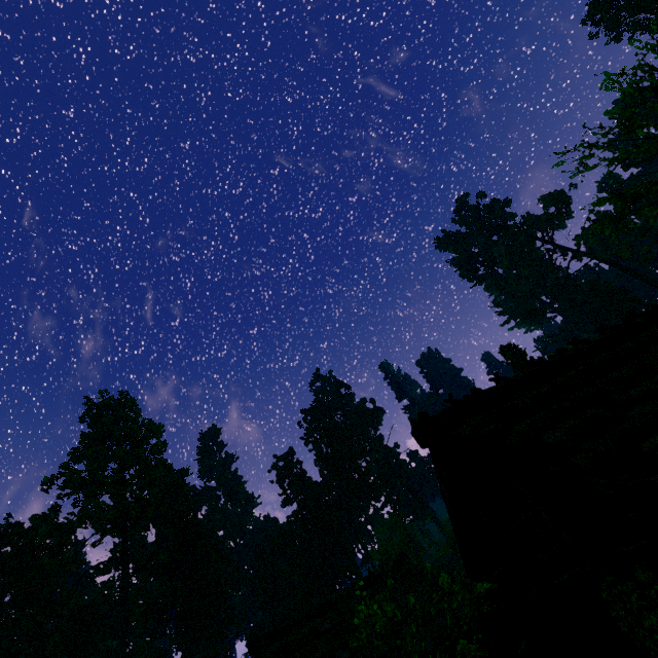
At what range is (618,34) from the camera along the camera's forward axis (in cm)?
5497

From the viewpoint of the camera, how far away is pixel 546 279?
77.9 meters

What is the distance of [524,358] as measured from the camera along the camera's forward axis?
153ft

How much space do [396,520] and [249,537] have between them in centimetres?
3944

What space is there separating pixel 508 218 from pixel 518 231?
346 inches

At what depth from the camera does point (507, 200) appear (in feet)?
262

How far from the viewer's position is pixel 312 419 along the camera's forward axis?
228 feet

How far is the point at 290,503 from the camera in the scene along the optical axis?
65.4 m

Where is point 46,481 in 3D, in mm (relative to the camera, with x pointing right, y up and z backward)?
(-37878, -20491, -44156)

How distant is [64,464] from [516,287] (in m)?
93.8

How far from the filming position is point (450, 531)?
49344mm

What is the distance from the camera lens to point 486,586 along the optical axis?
699 centimetres

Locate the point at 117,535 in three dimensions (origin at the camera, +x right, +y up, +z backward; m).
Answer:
(-32.21, -31.43, -50.16)

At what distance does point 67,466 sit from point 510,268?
88.6 meters

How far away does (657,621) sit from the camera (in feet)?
16.3

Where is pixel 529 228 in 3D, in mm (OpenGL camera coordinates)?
(42880, 21385, -70188)
